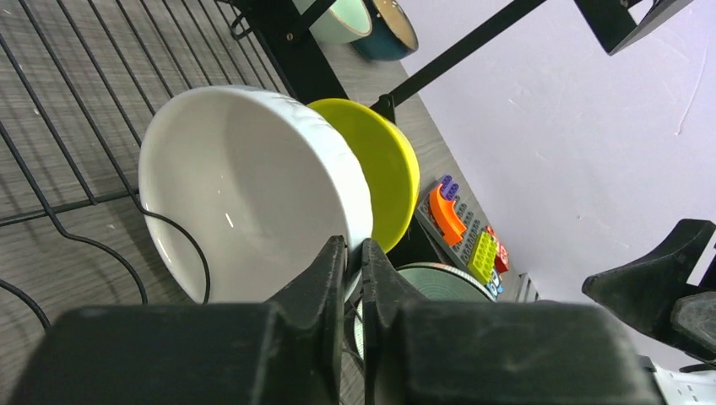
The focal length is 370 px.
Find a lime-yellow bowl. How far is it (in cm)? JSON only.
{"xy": [379, 143], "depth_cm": 22.2}
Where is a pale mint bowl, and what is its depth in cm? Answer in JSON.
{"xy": [344, 25], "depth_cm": 39.3}
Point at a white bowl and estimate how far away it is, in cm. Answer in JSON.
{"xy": [252, 175], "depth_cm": 17.6}
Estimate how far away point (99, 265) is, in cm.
17.8
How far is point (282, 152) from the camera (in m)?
0.161
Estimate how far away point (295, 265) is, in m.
0.178
